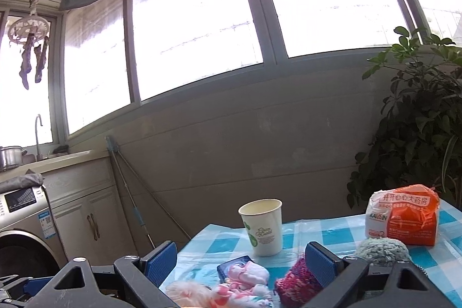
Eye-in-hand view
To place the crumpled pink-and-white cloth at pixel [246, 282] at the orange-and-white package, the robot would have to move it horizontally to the right in the image.
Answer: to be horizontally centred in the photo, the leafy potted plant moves left.
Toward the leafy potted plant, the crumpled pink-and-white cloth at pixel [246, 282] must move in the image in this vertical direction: up.
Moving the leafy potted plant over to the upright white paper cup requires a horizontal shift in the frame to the left.
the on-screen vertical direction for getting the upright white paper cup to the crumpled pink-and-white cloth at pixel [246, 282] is down
